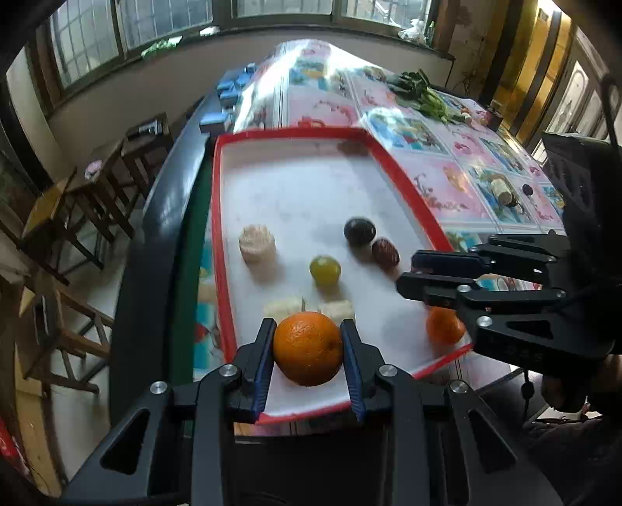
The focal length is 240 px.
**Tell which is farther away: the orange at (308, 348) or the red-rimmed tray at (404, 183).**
The red-rimmed tray.

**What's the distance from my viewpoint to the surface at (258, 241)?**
Around 7.6 in.

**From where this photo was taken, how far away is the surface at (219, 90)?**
Around 15.4 in.

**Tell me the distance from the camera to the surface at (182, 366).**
Around 6.4 in.

